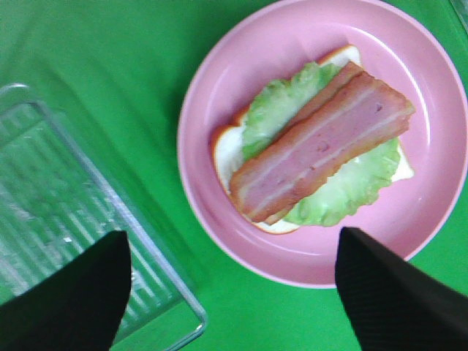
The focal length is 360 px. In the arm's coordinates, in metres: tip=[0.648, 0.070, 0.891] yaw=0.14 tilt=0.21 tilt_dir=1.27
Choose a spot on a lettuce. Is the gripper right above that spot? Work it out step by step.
Lettuce: pixel (353, 186)
Going straight down, the gripper lands at: (210, 167)
Offset right in the image ≈ 0.105 m
Offset up in the image ≈ -0.011 m
Image right, in the arm's axes = (cos(yaw), sin(yaw)) = (cos(0.14), sin(0.14)) = (0.990, 0.140)
Image up, in the arm's axes = (-sin(yaw), cos(yaw)) = (-0.140, 0.990)
Move = offset right × image right + offset up × image up = 0.105 × (0.990, 0.140) + (-0.011) × (-0.140, 0.990) = (0.105, 0.004) m
New position = tip + move = (0.648, 0.070) + (0.105, 0.004) = (0.753, 0.074) m
Length of the move = √(0.105² + 0.004²) = 0.105 m
Lined up (within 0.02 m)? 0.105 ≥ 0.02, so no
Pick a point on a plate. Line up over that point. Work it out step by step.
Plate: pixel (287, 34)
Going straight down, the gripper lands at: (210, 167)
Offset right in the image ≈ 0.053 m
Offset up in the image ≈ 0.096 m
Image right, in the arm's axes = (cos(yaw), sin(yaw)) = (cos(0.14), sin(0.14)) = (0.990, 0.140)
Image up, in the arm's axes = (-sin(yaw), cos(yaw)) = (-0.140, 0.990)
Move = offset right × image right + offset up × image up = 0.053 × (0.990, 0.140) + 0.096 × (-0.140, 0.990) = (0.039, 0.102) m
New position = tip + move = (0.648, 0.070) + (0.039, 0.102) = (0.687, 0.172) m
Length of the move = √(0.039² + 0.102²) = 0.109 m
Lined up before moving (within 0.02 m)? 0.109 ≥ 0.02, so no
